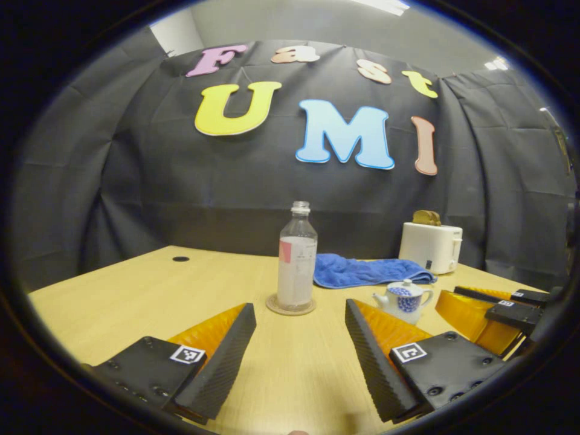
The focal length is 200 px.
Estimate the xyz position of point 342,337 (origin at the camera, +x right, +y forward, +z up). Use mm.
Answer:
(81, 239, -212)

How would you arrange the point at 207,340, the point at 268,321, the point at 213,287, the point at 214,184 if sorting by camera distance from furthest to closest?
the point at 214,184 → the point at 213,287 → the point at 268,321 → the point at 207,340

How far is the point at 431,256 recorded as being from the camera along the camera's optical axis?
0.496 meters

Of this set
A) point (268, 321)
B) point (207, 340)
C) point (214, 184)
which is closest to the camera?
point (207, 340)

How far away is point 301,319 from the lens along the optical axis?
29.7 cm

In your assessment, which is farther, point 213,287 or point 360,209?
point 360,209

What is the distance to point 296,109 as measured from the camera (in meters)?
0.641

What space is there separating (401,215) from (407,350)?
74.0 cm

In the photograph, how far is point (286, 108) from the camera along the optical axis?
63.9cm

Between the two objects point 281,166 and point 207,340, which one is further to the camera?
point 281,166

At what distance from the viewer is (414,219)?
62.4 cm

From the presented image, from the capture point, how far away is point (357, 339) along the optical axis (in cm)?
9.4

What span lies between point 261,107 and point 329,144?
1.027 feet

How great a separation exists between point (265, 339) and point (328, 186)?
0.565 metres

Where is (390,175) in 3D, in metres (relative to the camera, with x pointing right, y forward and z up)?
(0.392, 0.668, 0.189)

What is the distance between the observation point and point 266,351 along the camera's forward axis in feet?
0.663

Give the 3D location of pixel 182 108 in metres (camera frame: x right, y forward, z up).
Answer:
(-0.468, 0.612, 0.536)

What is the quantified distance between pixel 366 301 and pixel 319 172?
49.2 cm

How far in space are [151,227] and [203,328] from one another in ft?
2.458

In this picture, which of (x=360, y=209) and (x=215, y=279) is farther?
(x=360, y=209)

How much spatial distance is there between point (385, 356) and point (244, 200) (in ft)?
2.114

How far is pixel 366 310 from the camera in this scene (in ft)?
0.375

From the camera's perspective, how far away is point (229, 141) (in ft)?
2.087
